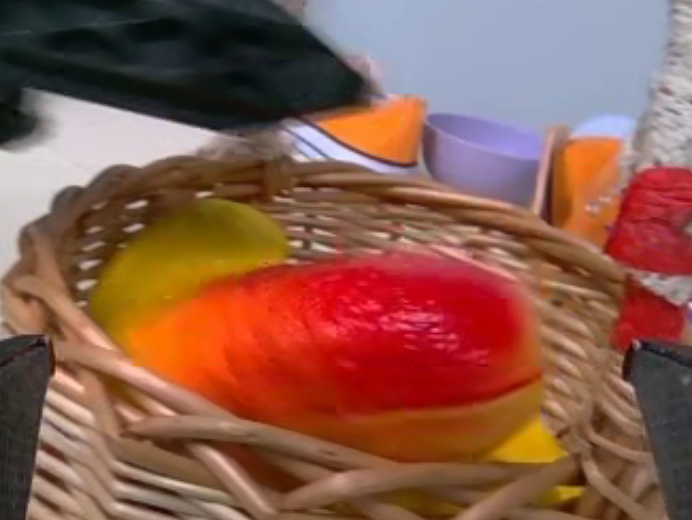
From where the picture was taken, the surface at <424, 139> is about 730 mm away.
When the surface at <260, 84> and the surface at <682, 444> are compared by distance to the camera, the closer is the surface at <682, 444>.
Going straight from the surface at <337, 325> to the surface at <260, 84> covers 56 mm.
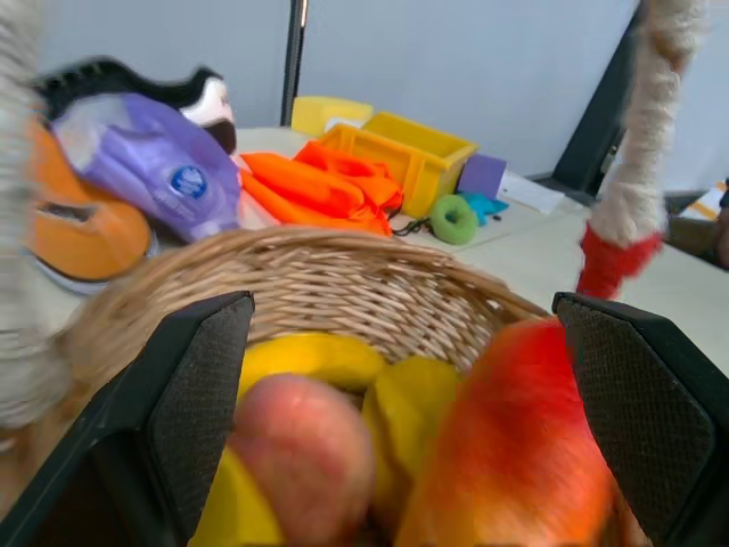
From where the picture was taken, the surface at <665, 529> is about 66 mm away.
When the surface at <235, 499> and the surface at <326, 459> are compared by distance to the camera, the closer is the surface at <235, 499>.
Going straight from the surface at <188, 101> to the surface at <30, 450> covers 383 mm.
